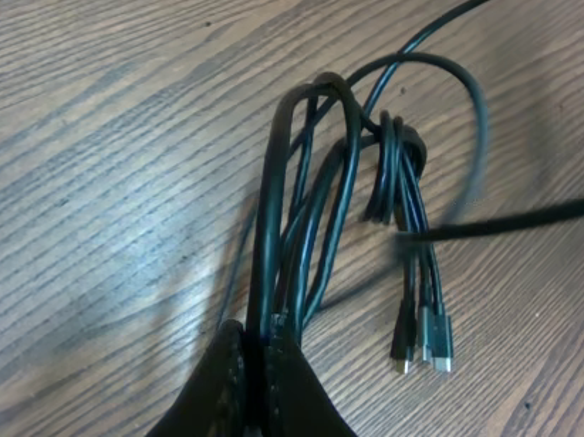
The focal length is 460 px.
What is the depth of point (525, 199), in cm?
31.9
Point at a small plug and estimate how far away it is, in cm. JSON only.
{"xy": [404, 331], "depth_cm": 26.5}
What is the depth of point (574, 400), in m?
0.283
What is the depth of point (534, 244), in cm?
31.0
